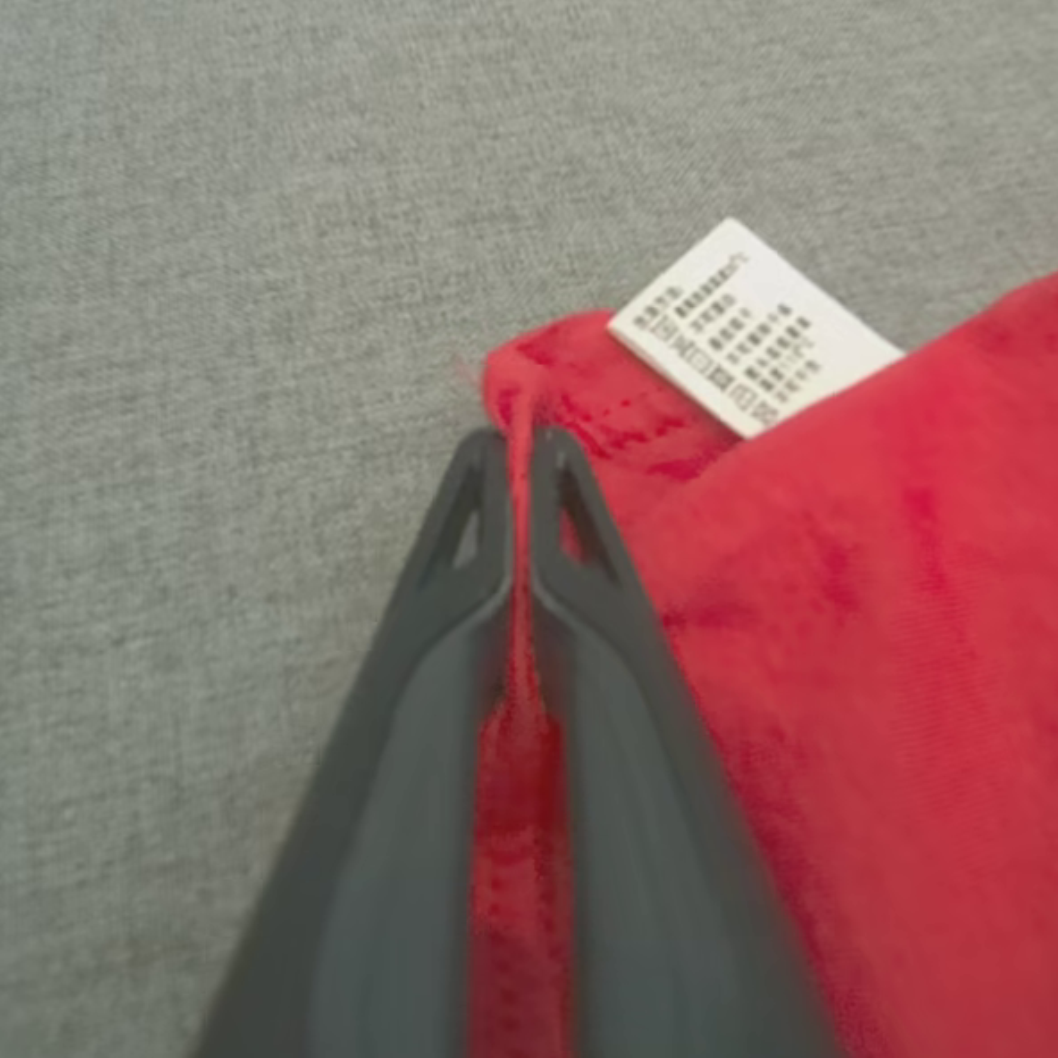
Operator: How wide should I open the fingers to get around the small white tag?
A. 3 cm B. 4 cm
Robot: A.
